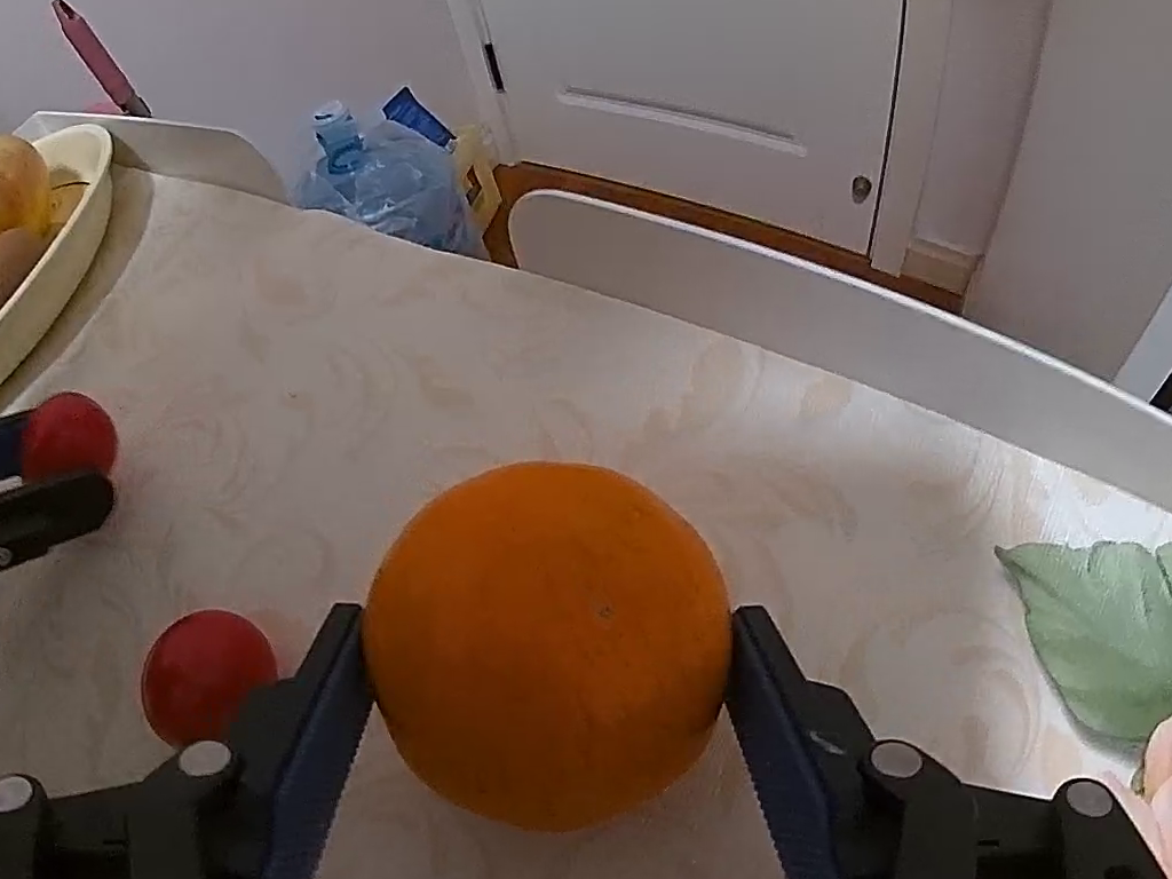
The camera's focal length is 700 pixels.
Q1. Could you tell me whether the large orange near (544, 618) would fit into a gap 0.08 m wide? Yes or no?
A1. yes

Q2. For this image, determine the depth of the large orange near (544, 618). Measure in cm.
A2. Looks like 9.6 cm.

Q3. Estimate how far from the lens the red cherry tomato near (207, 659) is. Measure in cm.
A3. Roughly 12.5 cm.

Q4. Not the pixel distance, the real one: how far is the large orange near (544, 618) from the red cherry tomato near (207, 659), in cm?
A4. Looks like 7.7 cm.

